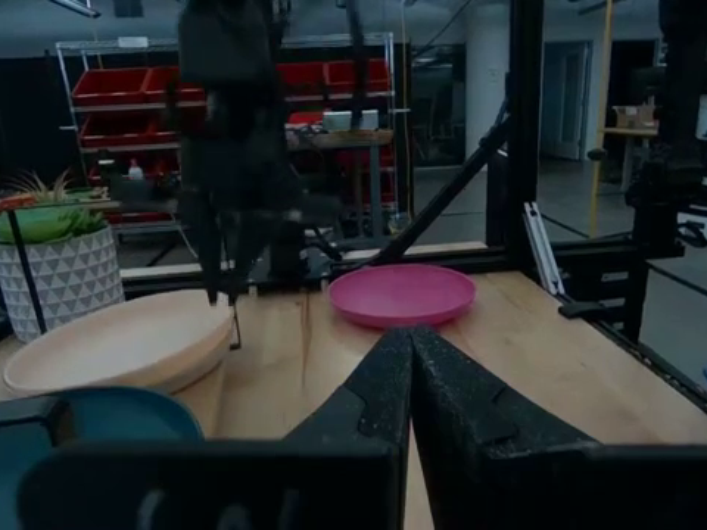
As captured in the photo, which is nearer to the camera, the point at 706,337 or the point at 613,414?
the point at 613,414

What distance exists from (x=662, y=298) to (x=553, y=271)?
287.7 cm

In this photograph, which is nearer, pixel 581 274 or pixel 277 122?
pixel 277 122

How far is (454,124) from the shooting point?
4.860 metres

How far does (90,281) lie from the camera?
0.626 meters

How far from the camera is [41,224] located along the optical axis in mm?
592

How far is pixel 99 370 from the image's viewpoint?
49.9 cm

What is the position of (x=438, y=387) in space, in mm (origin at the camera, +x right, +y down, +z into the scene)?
(14, 20, 77)

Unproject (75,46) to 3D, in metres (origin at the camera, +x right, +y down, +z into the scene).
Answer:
(-2.602, -2.051, 4.559)

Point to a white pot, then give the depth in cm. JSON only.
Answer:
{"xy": [53, 277], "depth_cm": 59.4}

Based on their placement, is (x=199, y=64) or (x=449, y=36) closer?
(x=199, y=64)

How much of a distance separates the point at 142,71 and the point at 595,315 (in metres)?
4.785

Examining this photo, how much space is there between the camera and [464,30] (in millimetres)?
4727

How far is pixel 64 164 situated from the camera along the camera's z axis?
440.9 centimetres

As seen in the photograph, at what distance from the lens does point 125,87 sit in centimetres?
438.8

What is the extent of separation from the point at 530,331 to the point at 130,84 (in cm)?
474.9

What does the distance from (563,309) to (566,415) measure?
240mm

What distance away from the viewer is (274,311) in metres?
0.673
